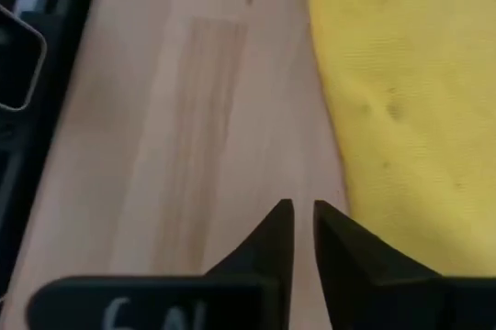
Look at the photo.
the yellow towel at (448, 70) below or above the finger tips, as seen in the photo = Above
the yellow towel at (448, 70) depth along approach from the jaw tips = 81 mm
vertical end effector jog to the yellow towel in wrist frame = Up 47 mm
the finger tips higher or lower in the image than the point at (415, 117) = Lower
